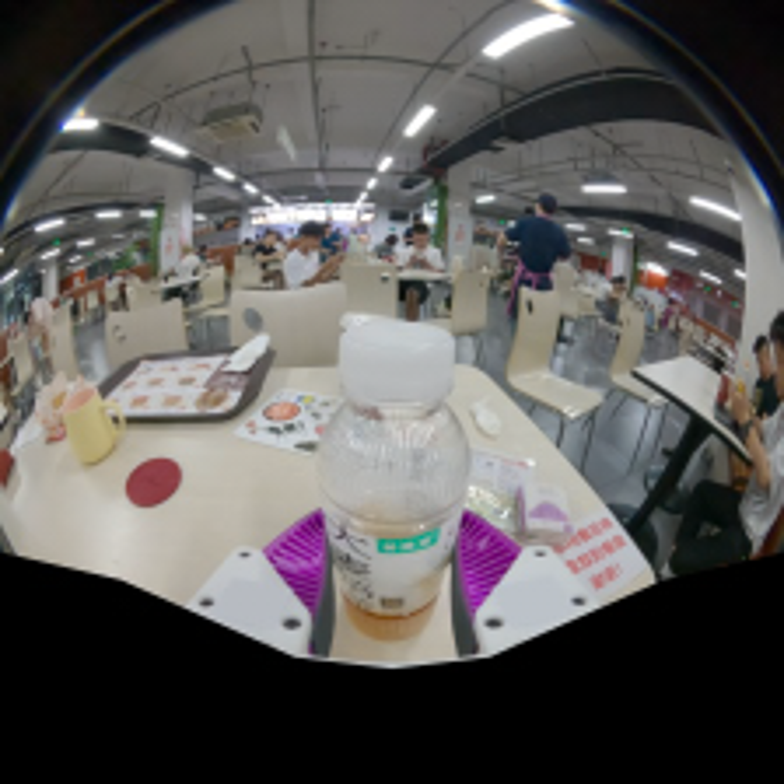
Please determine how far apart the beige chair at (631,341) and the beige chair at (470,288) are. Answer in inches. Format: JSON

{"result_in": 44.9}

